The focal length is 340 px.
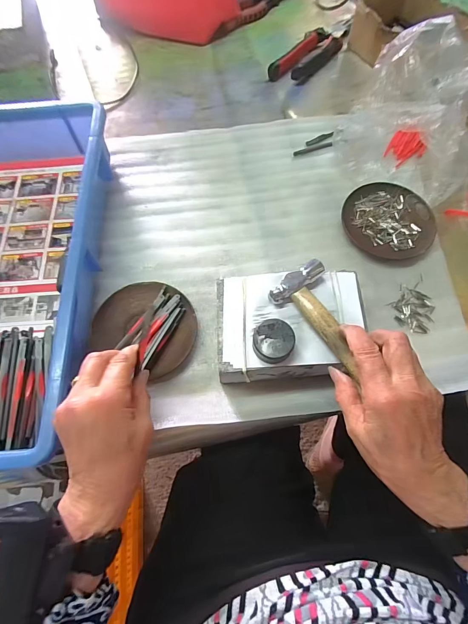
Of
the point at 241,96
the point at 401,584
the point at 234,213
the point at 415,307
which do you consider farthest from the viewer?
the point at 241,96

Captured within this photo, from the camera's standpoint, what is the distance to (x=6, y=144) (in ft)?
1.570

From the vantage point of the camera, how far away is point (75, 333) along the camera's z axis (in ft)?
1.093

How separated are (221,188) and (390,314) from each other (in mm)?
276

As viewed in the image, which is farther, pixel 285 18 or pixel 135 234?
pixel 285 18

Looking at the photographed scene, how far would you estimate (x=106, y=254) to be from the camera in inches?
16.88

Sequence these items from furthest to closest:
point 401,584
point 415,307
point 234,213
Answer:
1. point 234,213
2. point 415,307
3. point 401,584

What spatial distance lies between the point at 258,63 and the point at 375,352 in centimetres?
57.6

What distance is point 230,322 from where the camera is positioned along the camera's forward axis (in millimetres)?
333

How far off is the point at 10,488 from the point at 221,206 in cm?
59.5

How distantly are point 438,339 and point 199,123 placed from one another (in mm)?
458

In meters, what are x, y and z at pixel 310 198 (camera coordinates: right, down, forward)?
(0.104, -0.155, 0.460)

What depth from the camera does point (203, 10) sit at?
1.865 ft

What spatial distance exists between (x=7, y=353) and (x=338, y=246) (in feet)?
1.269

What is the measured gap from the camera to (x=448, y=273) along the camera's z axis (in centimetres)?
41.8

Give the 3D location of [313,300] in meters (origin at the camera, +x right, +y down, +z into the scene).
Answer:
(0.076, -0.011, 0.324)

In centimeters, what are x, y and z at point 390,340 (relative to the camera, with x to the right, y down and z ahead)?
(12.7, 2.3, 27.5)

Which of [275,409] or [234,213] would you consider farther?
[234,213]

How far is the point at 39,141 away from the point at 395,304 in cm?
52.7

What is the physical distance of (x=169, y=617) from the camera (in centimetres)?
33.6

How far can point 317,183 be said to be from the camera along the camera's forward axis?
1.550 feet

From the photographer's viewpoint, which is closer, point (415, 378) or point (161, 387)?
point (415, 378)

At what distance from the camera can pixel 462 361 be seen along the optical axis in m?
0.366
